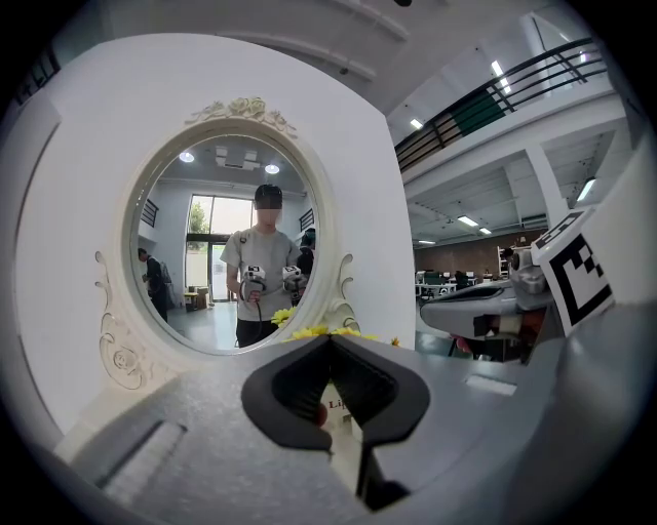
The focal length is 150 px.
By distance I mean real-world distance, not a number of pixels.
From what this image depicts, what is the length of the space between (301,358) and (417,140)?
12.337 feet

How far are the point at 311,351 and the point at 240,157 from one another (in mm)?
468

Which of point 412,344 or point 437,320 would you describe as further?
point 412,344

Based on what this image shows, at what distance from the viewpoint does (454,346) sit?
4.541ft

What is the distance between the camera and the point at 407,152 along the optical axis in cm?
260.4

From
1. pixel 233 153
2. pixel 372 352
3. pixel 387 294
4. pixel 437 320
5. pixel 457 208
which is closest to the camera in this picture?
pixel 372 352

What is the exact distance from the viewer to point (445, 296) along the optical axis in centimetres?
15.5

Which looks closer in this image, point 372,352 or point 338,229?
point 372,352

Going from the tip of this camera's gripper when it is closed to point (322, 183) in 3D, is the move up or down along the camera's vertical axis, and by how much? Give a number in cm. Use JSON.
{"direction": "up", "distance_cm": 26.1}

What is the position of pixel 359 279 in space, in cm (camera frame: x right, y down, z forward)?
(9.4, 5.3, 43.6)

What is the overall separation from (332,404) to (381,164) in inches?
31.28

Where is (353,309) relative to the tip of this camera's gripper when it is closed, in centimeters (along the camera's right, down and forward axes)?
(6.6, 8.0, 30.3)

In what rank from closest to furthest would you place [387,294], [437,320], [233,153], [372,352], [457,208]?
[372,352] → [437,320] → [233,153] → [387,294] → [457,208]

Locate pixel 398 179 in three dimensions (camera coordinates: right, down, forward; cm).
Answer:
(33.9, -38.2, 64.4)

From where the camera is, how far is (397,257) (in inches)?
21.98

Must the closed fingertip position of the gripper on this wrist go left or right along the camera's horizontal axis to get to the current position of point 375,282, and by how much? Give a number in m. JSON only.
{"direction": "right", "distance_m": 0.144}

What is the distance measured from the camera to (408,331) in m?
0.56

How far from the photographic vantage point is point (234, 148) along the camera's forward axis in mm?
323

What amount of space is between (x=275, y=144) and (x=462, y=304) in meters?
0.52

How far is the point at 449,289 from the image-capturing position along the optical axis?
170.60 inches

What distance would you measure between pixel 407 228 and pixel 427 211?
12.155ft

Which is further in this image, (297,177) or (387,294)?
(387,294)

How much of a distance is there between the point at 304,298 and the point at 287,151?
0.41m

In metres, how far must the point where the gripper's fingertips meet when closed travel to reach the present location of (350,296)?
0.31

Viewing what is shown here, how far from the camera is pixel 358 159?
503mm

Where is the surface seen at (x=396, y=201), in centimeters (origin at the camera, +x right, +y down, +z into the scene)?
(29.7, -25.3, 60.3)

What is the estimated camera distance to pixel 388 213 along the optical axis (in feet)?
1.83
